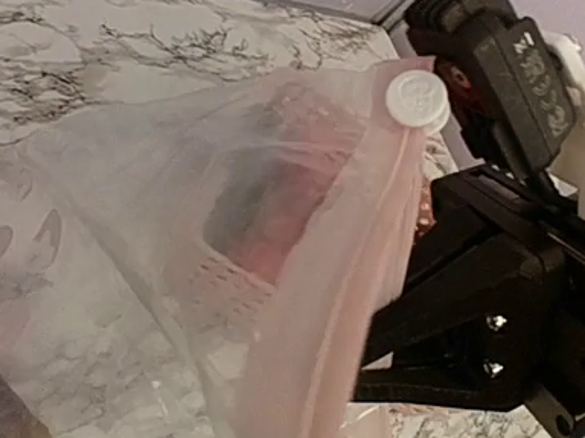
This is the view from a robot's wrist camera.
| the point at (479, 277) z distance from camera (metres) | 0.15 |
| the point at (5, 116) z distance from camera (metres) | 0.36 |
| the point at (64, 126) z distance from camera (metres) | 0.38 |
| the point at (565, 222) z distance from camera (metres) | 0.16 |
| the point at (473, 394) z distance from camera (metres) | 0.16 |
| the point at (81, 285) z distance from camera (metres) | 0.34 |
